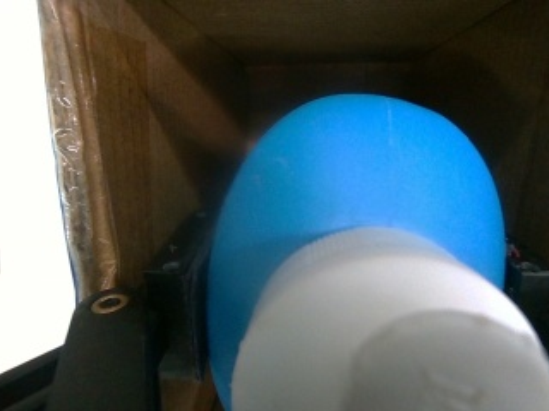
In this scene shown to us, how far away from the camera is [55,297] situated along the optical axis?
27.9cm

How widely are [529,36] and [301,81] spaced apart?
5.40 inches

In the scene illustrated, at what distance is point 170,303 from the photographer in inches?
2.81

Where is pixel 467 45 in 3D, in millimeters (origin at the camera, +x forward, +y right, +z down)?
(121, 65, -54)

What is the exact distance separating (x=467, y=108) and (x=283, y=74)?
12.2 cm

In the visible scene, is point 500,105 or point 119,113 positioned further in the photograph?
point 500,105

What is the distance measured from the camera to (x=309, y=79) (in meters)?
0.213

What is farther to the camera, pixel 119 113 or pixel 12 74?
pixel 12 74

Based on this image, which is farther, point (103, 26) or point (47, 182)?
point (47, 182)

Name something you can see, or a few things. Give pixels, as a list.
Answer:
- white cap (361, 283)

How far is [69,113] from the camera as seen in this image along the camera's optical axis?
61mm

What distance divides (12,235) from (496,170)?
0.302 metres

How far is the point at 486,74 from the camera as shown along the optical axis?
4.31 inches

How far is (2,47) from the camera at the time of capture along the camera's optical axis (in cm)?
24.4

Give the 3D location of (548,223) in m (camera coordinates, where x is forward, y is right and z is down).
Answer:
(0.072, 0.055, 0.004)

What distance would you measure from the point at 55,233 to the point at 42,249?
0.017 meters

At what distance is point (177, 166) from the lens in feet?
0.313

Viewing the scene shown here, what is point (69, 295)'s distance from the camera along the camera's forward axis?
278 mm
